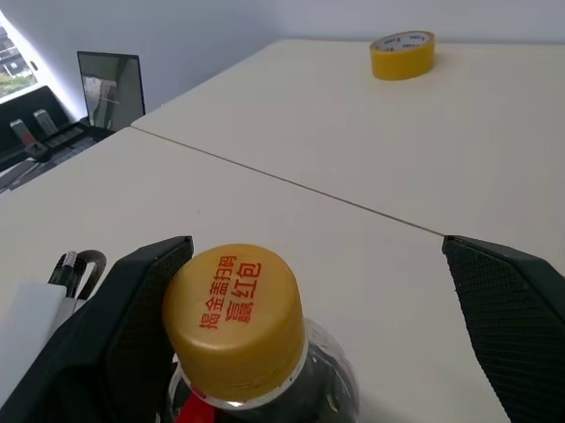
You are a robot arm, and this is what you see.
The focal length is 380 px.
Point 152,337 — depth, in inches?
2.8 in

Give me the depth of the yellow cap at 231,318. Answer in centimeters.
7.6 cm

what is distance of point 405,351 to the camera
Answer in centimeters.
21.4 cm

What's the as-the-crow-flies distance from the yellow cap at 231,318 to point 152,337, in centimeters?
1.5 cm

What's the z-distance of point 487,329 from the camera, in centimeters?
8.2 cm

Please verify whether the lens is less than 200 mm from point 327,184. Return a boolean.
false

